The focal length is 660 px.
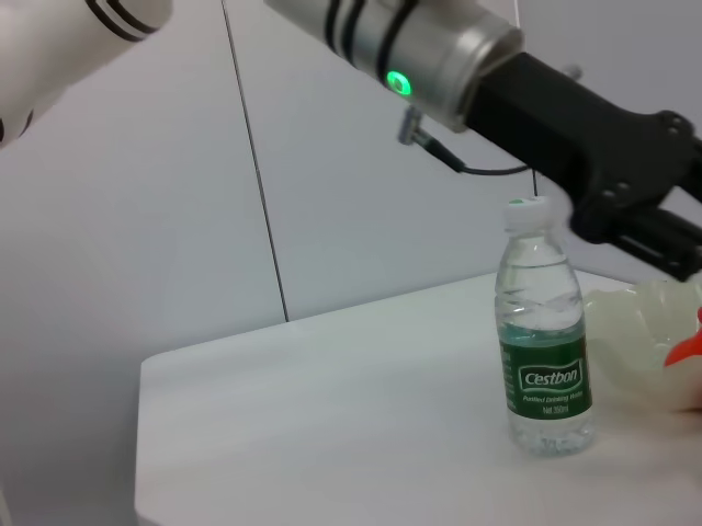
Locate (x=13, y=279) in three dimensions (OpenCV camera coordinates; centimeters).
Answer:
(-41.5, 1.9, 80.8)

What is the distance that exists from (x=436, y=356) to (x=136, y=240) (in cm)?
41.0

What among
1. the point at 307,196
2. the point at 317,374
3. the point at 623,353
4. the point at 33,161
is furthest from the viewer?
the point at 307,196

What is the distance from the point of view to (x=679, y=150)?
0.349 metres

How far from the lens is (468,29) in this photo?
0.352 meters

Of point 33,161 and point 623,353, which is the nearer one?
point 623,353

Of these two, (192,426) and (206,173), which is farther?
(206,173)

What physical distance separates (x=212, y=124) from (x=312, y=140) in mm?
131

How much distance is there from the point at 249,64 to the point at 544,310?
0.551m

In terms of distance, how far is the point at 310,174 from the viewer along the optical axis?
0.894 meters

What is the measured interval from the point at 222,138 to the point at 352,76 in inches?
7.55

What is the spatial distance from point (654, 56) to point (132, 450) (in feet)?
2.564

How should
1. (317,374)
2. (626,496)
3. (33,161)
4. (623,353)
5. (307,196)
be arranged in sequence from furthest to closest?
(307,196)
(33,161)
(317,374)
(623,353)
(626,496)

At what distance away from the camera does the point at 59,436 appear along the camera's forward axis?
0.855m

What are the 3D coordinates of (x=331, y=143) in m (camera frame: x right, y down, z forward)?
(-0.035, -0.164, 0.894)

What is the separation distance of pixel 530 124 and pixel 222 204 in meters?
0.581

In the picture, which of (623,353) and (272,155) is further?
(272,155)

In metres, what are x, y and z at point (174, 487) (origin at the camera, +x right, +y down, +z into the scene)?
(-0.139, 0.170, 0.510)

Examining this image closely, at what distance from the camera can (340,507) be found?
1.464 ft

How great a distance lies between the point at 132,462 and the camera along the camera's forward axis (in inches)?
34.73

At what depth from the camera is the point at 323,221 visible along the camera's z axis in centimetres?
91.2

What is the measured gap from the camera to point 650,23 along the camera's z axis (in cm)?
71.1

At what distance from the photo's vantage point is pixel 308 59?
2.834ft
